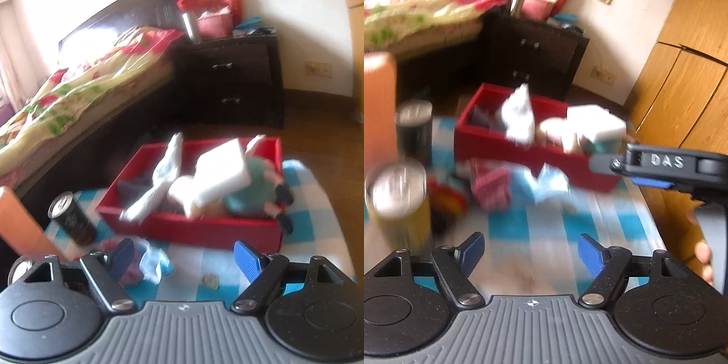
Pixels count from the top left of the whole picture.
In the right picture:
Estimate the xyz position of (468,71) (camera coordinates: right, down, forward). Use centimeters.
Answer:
(-41.3, -60.7, 97.4)

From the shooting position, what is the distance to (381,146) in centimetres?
14.5

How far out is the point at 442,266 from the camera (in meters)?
0.07

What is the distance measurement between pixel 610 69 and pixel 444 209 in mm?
1384

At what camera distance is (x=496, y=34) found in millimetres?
833

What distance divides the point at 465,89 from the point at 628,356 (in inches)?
47.78

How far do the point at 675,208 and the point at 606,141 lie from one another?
483 millimetres

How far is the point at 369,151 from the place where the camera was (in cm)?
13.5

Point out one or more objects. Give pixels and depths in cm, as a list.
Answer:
- pale blue scrap [550,184]: 25.1 cm
- yellow can [399,202]: 11.9 cm
- pink striped cloth [493,186]: 24.2 cm

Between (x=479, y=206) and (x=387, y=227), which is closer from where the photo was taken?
(x=387, y=227)

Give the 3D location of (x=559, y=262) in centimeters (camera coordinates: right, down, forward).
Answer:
(1.8, 10.1, 24.9)

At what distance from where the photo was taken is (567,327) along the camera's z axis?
47 millimetres

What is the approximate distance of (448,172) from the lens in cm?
28.6

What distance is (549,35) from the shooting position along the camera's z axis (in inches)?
32.25

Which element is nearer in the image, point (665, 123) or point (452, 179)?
point (452, 179)

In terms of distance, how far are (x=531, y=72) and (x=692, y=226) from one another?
0.97m

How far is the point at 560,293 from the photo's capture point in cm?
22.1

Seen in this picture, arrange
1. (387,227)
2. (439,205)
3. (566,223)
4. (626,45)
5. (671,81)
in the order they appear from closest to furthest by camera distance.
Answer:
1. (387,227)
2. (439,205)
3. (566,223)
4. (671,81)
5. (626,45)
